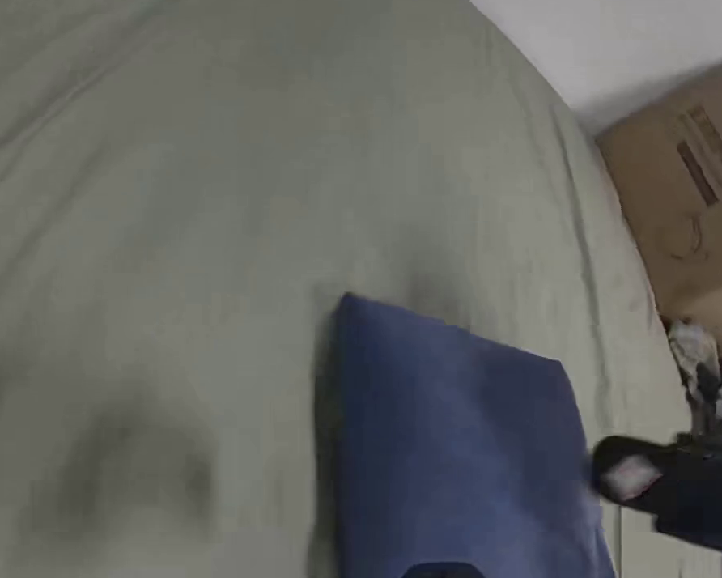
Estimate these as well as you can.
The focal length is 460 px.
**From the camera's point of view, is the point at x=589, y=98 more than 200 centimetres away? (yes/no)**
No

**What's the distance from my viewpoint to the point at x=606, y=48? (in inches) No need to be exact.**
Around 36 inches.

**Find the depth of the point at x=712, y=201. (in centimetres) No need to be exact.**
79 centimetres.

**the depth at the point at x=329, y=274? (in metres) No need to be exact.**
The point at x=329, y=274 sits about 0.23 metres away.

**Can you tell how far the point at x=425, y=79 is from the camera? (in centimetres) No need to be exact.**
About 44 centimetres from the camera.

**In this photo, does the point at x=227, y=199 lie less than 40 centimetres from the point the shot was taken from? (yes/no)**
Yes

